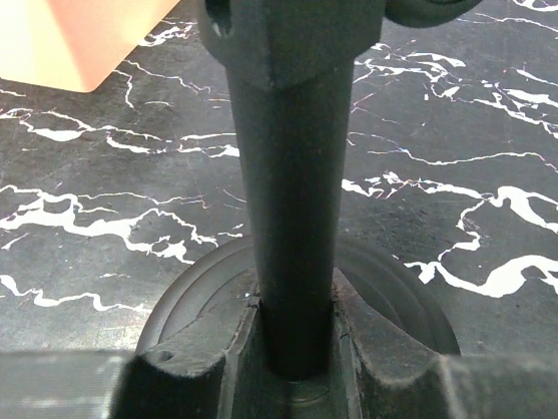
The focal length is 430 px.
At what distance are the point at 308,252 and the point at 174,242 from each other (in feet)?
0.389

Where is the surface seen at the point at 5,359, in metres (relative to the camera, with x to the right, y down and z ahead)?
(-0.021, 0.012, 0.034)

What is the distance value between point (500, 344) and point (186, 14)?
300mm

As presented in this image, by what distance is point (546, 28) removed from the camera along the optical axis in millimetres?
298

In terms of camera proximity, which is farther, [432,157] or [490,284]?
[432,157]

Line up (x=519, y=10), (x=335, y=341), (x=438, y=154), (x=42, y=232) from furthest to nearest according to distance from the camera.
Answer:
(x=519, y=10)
(x=438, y=154)
(x=42, y=232)
(x=335, y=341)

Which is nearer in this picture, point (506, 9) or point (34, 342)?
point (34, 342)

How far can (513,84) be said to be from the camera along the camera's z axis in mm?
257

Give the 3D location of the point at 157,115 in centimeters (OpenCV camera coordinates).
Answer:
(-6.8, -5.3, 25.2)

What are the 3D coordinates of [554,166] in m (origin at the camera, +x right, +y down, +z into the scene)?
(0.140, -0.022, 0.212)

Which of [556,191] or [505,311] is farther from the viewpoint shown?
[556,191]

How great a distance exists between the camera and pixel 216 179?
0.709 ft

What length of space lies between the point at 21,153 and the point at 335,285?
0.196 metres

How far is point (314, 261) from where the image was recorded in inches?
3.50

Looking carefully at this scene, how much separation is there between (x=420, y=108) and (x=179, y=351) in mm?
213

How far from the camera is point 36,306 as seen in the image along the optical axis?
0.176 meters

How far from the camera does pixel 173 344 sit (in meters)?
0.081

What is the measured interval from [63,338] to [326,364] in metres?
0.102

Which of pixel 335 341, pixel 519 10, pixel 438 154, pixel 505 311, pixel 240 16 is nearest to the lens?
pixel 240 16

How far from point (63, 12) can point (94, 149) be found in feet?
0.244

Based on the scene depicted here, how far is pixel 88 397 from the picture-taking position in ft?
0.115

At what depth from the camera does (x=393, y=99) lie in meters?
0.252

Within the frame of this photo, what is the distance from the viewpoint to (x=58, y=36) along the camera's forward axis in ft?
0.794
